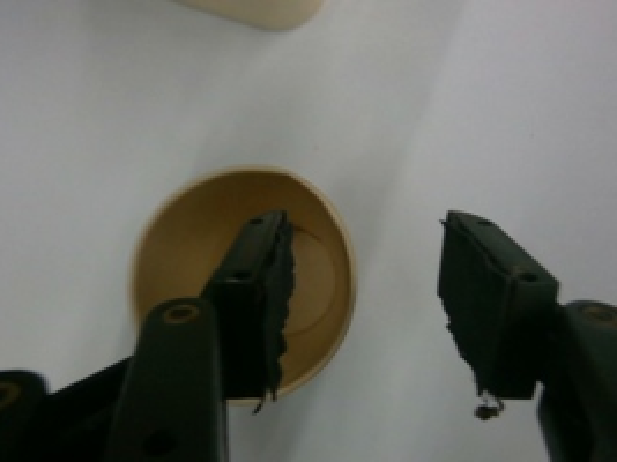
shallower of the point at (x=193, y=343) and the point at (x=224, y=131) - The point at (x=193, y=343)
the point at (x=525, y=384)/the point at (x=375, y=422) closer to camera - The point at (x=525, y=384)
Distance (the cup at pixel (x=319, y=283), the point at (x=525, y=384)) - 136 millimetres
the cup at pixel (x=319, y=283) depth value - 208 millimetres
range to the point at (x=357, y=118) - 216 millimetres
